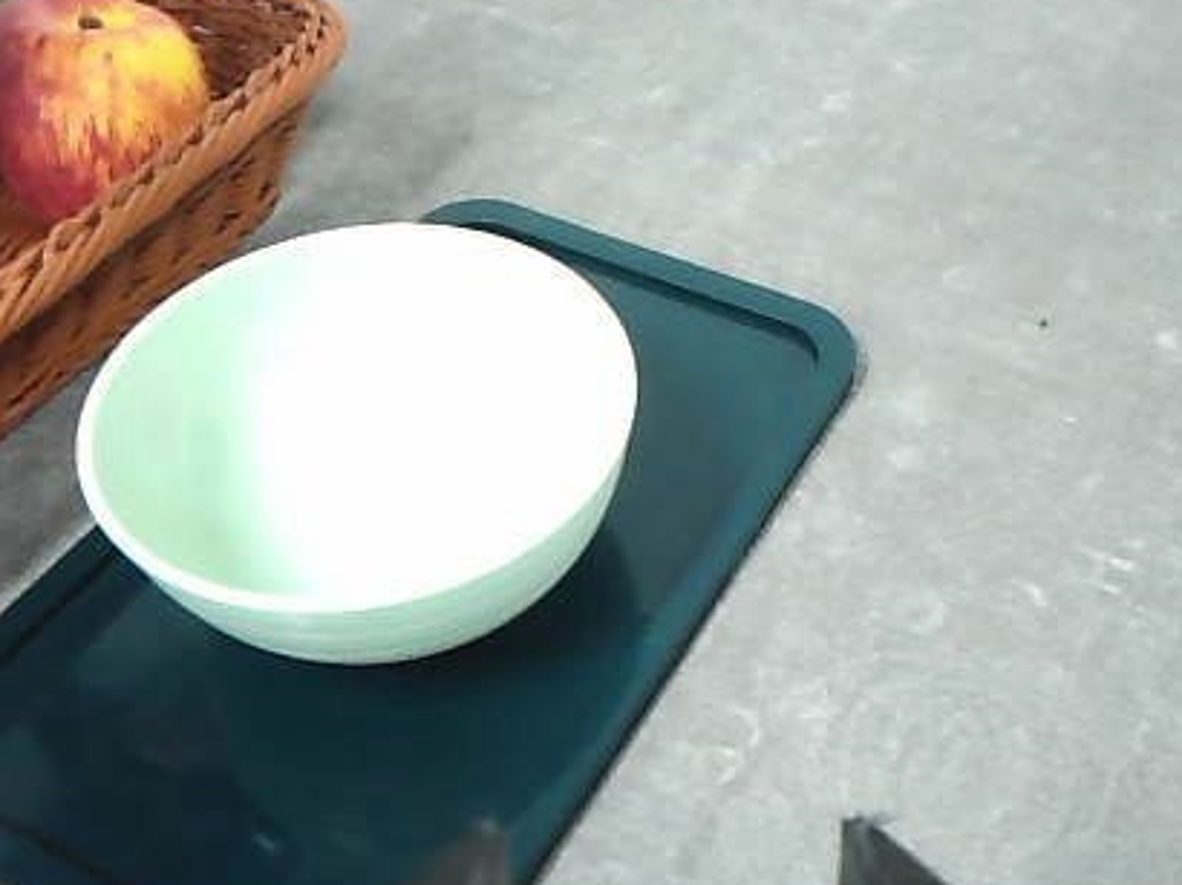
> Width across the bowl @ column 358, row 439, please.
12.9 cm
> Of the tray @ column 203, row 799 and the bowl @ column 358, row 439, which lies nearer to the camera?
the tray
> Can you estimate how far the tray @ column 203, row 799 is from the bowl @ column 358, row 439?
10.8 cm
